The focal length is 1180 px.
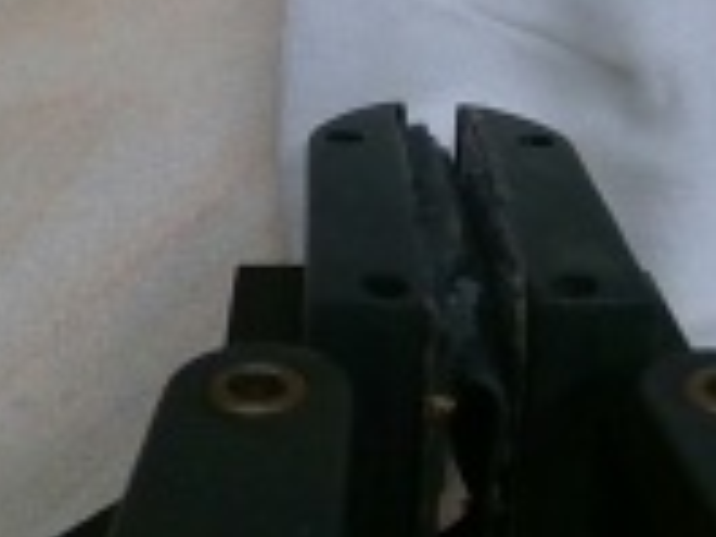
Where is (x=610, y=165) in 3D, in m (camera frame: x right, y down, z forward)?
(0.022, -0.009, 0.103)

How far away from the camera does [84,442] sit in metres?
0.11

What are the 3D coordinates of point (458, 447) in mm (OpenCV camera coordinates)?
(7, 12, 83)

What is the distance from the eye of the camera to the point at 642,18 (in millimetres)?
108

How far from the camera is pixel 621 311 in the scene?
0.07 metres

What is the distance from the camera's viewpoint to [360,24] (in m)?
0.11

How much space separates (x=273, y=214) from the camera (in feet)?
0.38

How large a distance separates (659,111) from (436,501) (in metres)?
0.04

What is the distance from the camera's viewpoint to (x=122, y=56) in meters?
0.12

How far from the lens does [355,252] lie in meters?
0.08

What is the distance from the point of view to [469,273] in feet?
0.29

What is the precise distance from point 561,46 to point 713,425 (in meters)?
0.05

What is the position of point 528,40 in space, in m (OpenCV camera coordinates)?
(0.016, -0.022, 0.110)

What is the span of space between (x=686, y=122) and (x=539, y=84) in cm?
1.3

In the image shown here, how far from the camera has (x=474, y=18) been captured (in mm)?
110
